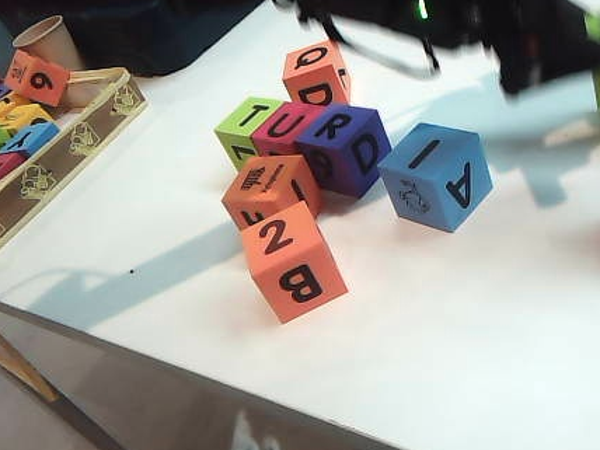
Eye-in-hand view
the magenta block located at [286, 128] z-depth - 0.520 metres.
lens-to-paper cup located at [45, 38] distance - 0.862 metres.
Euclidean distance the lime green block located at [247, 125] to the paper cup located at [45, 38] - 0.461 metres.
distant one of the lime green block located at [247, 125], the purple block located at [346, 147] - The lime green block.
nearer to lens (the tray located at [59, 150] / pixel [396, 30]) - Pixel [396, 30].
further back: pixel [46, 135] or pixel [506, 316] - Pixel [46, 135].
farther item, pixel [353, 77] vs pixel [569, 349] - Pixel [353, 77].
